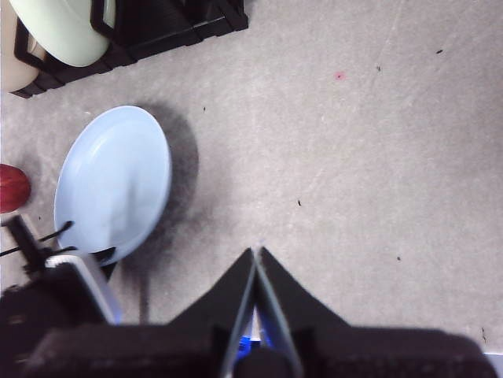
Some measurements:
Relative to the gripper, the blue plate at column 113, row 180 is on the left.
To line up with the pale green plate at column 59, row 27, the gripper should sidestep left.
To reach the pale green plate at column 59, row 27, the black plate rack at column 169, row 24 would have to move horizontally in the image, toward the left.
